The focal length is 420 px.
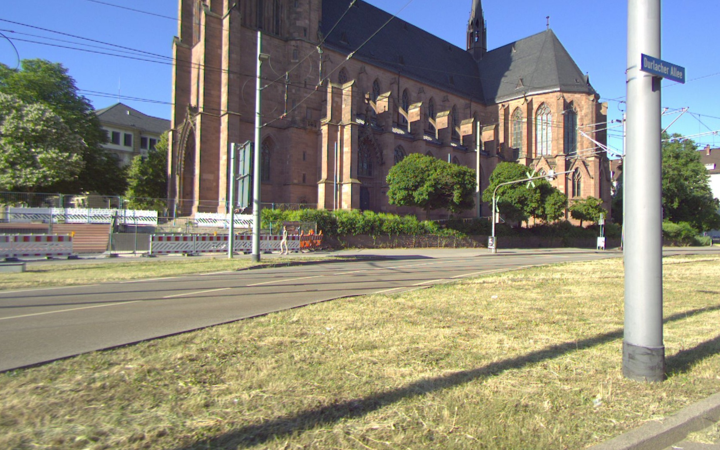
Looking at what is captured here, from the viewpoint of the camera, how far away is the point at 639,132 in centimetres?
384

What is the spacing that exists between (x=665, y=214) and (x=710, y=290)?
234ft

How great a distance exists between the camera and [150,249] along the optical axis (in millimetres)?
22348

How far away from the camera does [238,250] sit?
25.3 m

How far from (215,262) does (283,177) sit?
2809 centimetres

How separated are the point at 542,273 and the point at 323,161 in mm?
29697

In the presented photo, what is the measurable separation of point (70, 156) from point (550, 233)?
47562 mm

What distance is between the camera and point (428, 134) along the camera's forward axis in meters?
54.7

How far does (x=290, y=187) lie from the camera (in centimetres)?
4338

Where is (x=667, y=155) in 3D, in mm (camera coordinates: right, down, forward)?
(45154, -9736, 59233)

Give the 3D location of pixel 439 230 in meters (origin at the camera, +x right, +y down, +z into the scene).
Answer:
(7.06, 0.44, 37.02)

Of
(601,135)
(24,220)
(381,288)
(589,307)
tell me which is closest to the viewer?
(589,307)

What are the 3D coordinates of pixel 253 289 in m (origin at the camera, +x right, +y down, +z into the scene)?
(-2.69, 1.56, 10.79)

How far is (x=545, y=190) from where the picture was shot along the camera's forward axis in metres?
40.4

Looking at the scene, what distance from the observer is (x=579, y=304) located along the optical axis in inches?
340

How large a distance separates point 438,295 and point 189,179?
138 ft

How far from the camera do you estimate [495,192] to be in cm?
4050

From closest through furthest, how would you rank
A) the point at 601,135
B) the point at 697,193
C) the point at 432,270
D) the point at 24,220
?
the point at 432,270, the point at 24,220, the point at 601,135, the point at 697,193

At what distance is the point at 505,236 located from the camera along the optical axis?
40576mm

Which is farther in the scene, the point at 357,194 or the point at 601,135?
the point at 601,135

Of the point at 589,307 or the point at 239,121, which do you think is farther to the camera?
the point at 239,121

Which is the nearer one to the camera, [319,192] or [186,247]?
[186,247]

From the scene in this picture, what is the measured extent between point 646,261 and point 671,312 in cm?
462
